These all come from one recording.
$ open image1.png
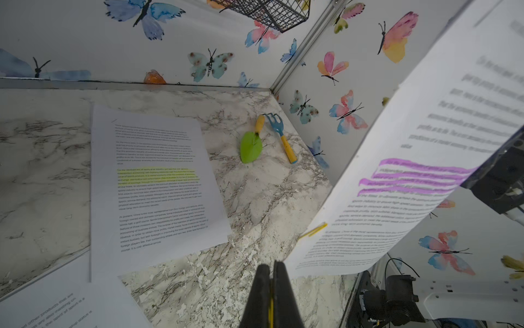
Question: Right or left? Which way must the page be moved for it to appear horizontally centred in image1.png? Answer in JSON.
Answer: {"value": "right"}

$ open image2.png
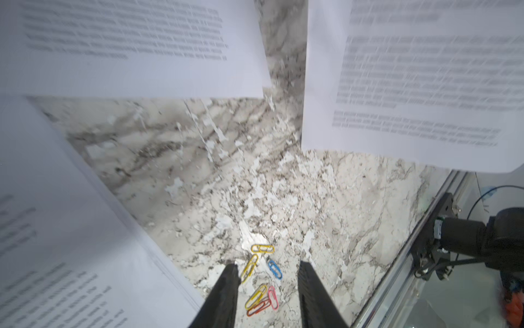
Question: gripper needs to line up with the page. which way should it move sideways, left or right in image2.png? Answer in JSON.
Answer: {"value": "right"}

